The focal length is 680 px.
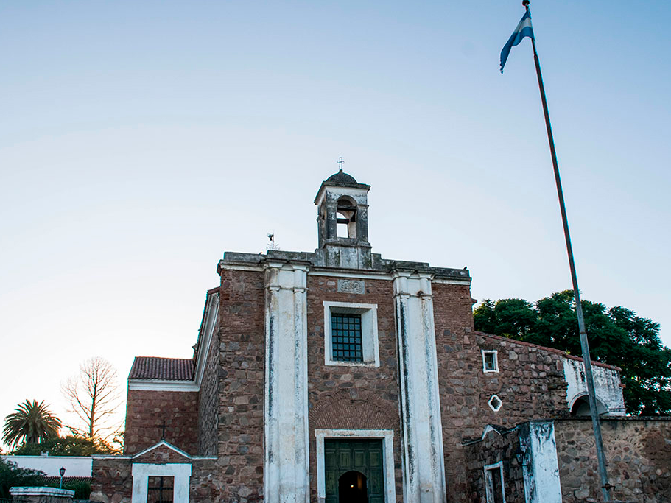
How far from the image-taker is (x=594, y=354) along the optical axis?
32.2 meters

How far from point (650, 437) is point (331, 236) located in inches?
411

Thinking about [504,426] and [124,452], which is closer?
[504,426]

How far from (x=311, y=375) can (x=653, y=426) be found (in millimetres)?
8906

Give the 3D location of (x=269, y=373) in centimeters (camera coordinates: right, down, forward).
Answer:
(-180, 332, 1870)

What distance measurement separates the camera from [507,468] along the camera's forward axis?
1621 centimetres

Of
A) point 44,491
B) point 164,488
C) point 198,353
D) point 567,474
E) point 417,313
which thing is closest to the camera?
point 44,491

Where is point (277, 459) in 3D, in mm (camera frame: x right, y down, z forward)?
(-1522, 5457, 17927)

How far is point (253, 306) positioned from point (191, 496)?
5292 mm

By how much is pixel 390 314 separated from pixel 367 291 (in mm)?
961

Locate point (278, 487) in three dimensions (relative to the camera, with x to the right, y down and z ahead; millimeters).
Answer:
(-1463, 6123, 17661)

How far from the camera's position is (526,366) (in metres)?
21.1

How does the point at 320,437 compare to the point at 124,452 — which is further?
the point at 124,452

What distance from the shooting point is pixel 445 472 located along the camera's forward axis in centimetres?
1896

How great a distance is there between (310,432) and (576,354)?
18.7m

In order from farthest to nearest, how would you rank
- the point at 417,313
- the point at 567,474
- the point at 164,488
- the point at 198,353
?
the point at 198,353, the point at 417,313, the point at 164,488, the point at 567,474

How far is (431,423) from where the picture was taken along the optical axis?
63.2 feet

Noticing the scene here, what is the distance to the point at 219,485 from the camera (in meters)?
17.6

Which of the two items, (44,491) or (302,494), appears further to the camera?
(302,494)

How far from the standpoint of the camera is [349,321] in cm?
2076

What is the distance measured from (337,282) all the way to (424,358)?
3428 mm

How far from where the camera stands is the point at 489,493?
17.2 m

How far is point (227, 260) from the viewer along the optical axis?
1973 cm
